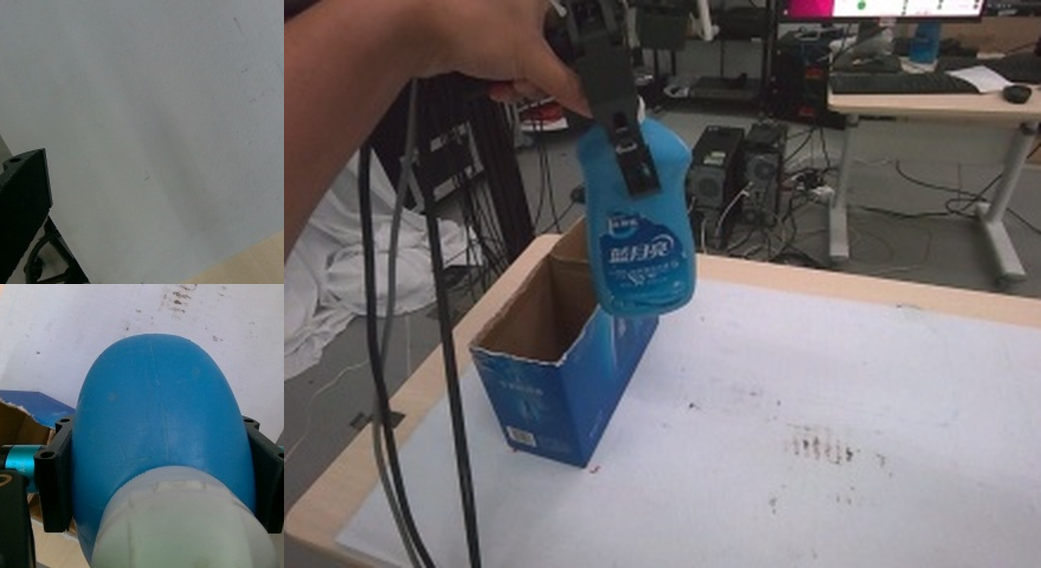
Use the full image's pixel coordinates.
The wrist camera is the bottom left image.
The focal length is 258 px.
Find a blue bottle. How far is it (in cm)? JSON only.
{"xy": [159, 420], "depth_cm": 7.8}
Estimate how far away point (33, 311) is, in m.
0.408
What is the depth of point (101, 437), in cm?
8.1
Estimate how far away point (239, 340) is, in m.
0.396
